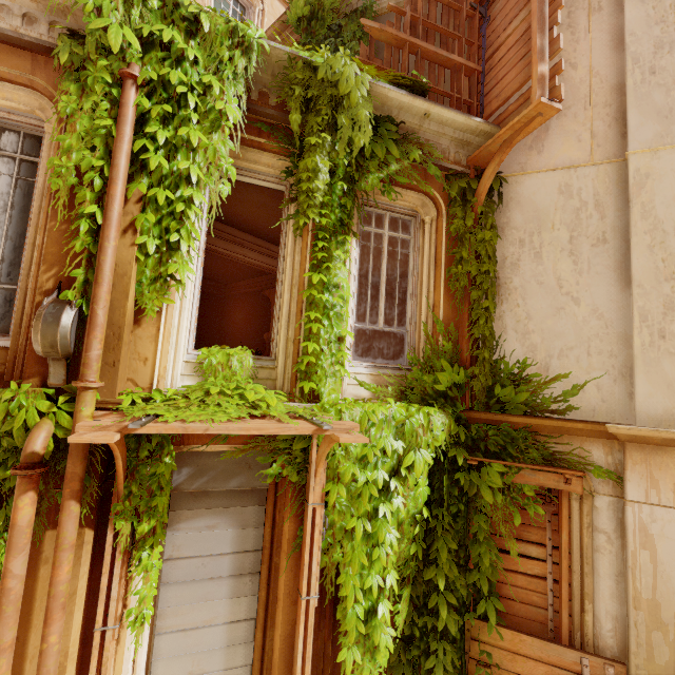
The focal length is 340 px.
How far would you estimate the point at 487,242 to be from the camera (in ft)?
17.6

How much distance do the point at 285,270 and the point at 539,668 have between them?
20.8 ft

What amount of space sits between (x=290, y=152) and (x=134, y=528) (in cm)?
506

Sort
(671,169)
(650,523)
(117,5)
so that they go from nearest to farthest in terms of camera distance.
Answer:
(117,5), (650,523), (671,169)

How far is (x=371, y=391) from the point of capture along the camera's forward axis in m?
4.95

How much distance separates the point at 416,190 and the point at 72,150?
4498 mm

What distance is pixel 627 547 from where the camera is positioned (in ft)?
13.9

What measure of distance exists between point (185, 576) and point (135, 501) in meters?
1.33

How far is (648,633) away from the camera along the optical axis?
13.4ft

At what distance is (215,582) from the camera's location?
13.9 feet

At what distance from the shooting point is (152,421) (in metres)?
3.10

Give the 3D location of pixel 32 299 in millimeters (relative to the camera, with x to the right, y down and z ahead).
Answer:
(-3340, -421, 3691)

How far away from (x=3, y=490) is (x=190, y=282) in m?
2.80

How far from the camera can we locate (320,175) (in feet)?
15.4

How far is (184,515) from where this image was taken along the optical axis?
418cm

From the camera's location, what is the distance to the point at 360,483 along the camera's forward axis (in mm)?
4320

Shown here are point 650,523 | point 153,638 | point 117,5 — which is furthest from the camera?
point 650,523

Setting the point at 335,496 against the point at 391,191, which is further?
the point at 391,191

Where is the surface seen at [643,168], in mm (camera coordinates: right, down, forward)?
(4344, -2400, 4785)

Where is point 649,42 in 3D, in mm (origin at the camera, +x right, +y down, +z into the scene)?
(4574, -4326, 4953)

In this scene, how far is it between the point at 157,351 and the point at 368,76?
4467mm

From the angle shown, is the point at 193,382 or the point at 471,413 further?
the point at 471,413

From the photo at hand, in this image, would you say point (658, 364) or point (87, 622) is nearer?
point (87, 622)
